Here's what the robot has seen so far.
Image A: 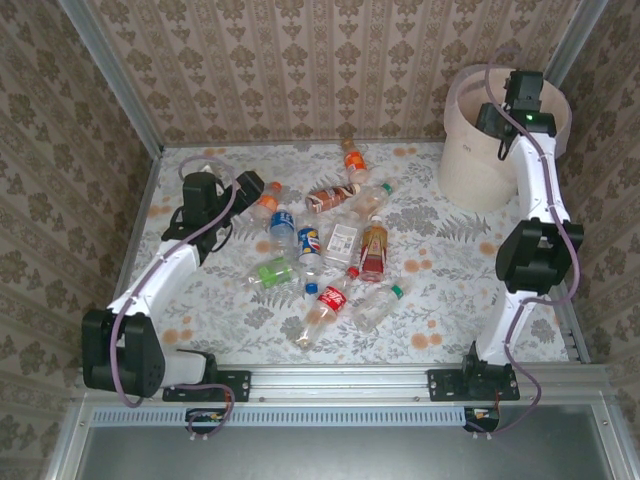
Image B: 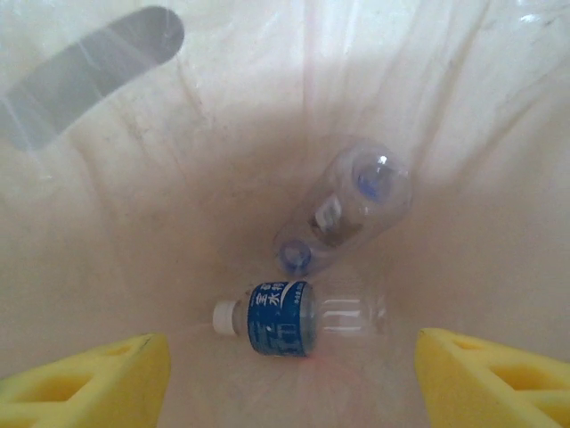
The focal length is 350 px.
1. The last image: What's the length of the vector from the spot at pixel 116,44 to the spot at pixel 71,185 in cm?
6.9 centimetres
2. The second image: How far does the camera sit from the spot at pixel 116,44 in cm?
14.6 centimetres
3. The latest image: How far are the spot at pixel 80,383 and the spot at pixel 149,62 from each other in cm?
14.0 centimetres
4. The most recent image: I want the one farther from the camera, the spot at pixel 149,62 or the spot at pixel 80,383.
the spot at pixel 149,62
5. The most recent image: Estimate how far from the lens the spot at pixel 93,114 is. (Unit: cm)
15.8 centimetres
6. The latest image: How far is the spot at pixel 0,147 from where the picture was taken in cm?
12.9 centimetres
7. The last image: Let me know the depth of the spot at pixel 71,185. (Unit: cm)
16.6 centimetres
